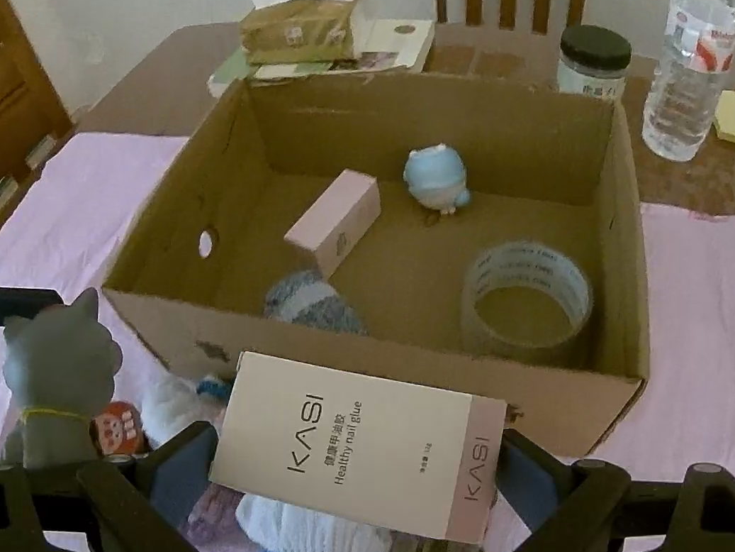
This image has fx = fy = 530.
Q: How far is the tissue pack at (297, 24) located from the dark-lidded jar at (595, 59) in millimeters? Roughly is fine.
A: Looks like 306 millimeters.
Q: How far is the pink mat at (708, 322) located from the small pink box at (336, 223) in millimeters? Roughly is fine.
A: Looks like 283 millimeters.
Q: How far is the blue figurine at (435, 180) located from the cardboard box at (517, 386) in millimeters? Roughly is fine.
A: Looks like 194 millimeters.
Q: How far is the pink-and-white KASI nail glue box at (361, 450) located from the tape roll at (527, 297) in millimeters? Roughly is fine.
A: Looks like 260 millimeters.
